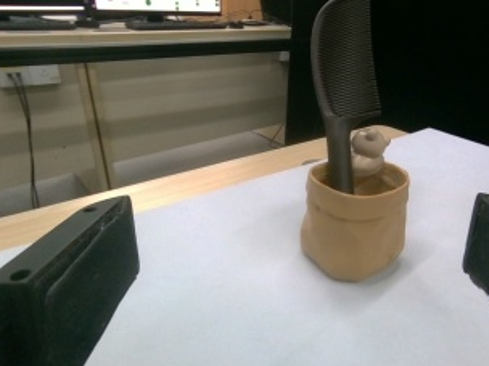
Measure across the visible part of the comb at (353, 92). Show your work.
Real size ≈ 4.5 cm
Edge pixels: (317, 96), (376, 90)
Size in pixels = √((376 - 317)² + (96 - 90)²) = 59 px
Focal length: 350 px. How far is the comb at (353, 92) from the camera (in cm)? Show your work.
Distance from the camera = focal length × real size / size in pixels = 350 × 4.5 / 59 = 26.7 cm
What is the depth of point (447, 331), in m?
0.232
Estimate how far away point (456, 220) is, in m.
0.352
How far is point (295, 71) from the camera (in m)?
1.323
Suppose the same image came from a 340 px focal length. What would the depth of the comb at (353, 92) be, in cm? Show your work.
Distance from the camera = focal length × real size / size in pixels = 340 × 4.5 / 59 = 25.9 cm
